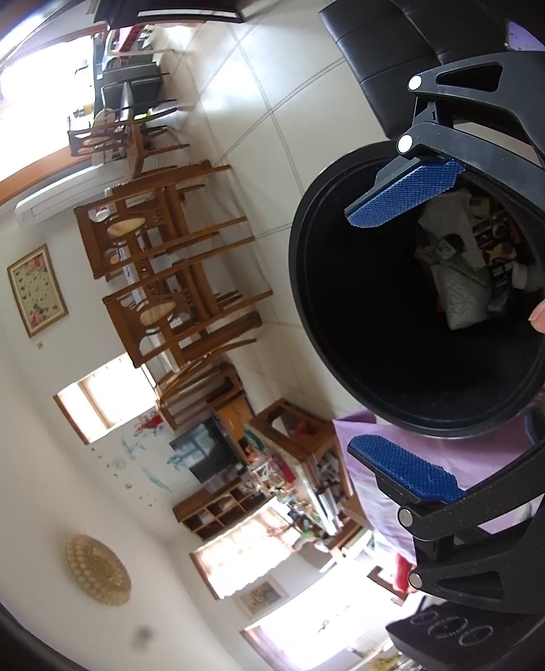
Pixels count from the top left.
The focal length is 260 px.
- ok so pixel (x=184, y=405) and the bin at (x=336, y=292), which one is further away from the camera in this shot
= pixel (x=184, y=405)
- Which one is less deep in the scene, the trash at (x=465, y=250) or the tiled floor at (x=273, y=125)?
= trash
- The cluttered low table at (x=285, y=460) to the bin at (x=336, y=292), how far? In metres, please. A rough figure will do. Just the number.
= 1.86
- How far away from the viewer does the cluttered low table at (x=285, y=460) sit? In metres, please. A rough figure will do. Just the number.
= 1.86
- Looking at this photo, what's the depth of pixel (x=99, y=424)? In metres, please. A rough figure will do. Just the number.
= 2.81
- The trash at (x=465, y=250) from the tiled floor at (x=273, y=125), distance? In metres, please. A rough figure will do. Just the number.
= 1.26
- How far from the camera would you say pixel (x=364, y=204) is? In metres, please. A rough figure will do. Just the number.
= 0.09
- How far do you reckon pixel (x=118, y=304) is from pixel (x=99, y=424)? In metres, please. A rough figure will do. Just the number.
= 2.71
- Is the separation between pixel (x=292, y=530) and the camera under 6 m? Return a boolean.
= true
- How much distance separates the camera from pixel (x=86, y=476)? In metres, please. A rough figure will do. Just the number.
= 2.61
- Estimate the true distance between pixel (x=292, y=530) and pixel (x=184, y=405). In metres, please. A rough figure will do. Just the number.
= 2.62
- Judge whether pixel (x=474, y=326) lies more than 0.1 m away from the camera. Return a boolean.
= true
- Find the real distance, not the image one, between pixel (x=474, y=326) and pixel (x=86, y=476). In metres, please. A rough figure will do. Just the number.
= 4.46
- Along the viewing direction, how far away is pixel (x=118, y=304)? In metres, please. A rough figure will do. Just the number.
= 1.18
